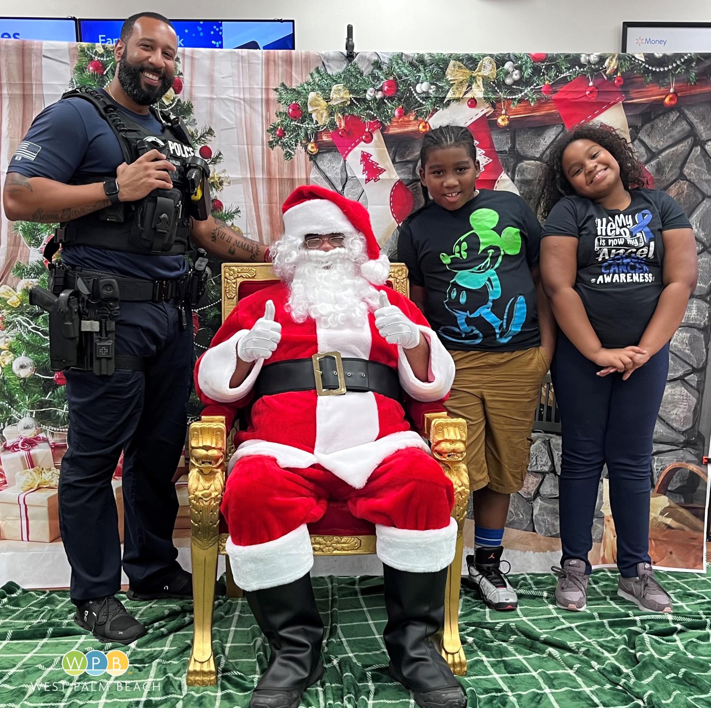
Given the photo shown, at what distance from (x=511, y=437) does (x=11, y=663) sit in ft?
6.48

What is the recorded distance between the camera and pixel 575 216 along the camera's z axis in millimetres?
2537

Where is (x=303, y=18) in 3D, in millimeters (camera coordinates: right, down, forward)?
(-362, -2316, 4332)

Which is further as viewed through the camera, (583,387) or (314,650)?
(583,387)

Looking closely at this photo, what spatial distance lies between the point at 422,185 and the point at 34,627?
232 cm

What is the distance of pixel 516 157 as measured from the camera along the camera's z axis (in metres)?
2.82

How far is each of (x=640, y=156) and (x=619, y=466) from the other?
4.52ft

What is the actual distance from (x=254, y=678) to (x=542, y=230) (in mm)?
2013

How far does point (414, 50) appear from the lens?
14.2 feet

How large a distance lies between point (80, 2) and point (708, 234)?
416cm

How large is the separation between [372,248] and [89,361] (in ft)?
3.55

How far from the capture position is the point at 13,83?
8.67 ft

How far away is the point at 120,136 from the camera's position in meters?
2.19

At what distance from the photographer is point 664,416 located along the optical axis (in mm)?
2924

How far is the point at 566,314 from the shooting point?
8.18 feet

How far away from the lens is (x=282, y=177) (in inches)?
110

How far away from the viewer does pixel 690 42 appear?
14.2 feet

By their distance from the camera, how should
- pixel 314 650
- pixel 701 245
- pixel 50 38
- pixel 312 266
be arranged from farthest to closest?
pixel 50 38 > pixel 701 245 > pixel 312 266 > pixel 314 650

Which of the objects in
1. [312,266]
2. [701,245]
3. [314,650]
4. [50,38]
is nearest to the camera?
[314,650]

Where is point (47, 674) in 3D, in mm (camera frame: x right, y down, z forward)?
(-988, 1027, 2012)

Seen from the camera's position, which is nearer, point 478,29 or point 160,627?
point 160,627

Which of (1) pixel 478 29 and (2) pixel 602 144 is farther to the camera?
(1) pixel 478 29

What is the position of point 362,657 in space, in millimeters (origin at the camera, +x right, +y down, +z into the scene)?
(25, 1036, 2141)
